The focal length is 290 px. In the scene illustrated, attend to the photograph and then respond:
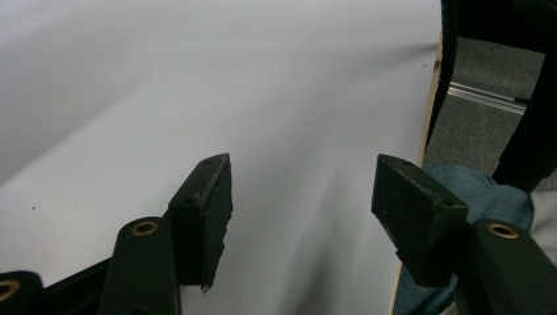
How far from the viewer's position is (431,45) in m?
0.245

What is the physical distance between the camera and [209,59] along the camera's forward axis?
22.6 centimetres

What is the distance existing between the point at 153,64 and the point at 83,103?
57 millimetres

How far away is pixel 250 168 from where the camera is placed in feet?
0.537

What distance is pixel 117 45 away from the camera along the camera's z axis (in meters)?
0.236

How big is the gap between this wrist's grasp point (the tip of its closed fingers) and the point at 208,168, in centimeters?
4.1

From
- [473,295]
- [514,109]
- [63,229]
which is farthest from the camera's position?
[514,109]

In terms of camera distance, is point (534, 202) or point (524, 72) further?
point (524, 72)

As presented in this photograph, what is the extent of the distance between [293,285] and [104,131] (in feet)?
0.481

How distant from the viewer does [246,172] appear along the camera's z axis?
162 mm

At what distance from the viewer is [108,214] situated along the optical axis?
0.144 meters

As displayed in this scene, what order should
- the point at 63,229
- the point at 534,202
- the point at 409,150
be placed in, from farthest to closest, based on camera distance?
1. the point at 534,202
2. the point at 409,150
3. the point at 63,229

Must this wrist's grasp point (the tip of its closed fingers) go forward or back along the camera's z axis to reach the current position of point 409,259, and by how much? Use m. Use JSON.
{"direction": "back", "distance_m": 0.034}

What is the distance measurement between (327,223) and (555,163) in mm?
414

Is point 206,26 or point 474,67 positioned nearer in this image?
point 206,26

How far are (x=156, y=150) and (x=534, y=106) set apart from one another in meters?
0.431

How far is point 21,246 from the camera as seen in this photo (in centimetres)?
13.4

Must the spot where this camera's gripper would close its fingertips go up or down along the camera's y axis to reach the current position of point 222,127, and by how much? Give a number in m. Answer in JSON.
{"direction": "up", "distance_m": 0.026}

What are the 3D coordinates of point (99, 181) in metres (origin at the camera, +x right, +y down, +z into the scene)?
(-0.099, 0.013, 0.156)

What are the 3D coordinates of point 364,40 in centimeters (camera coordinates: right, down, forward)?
(7.5, -10.3, 24.7)

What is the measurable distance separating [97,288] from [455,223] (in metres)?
0.084

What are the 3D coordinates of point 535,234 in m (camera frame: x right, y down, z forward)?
(0.201, 0.060, 0.222)

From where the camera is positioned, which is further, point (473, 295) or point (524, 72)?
point (524, 72)

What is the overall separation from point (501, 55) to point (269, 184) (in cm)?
165.9

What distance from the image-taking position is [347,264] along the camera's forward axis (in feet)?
0.435

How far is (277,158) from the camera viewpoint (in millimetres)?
168

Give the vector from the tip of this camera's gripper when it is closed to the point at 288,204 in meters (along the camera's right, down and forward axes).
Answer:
(-0.004, 0.017, 0.037)
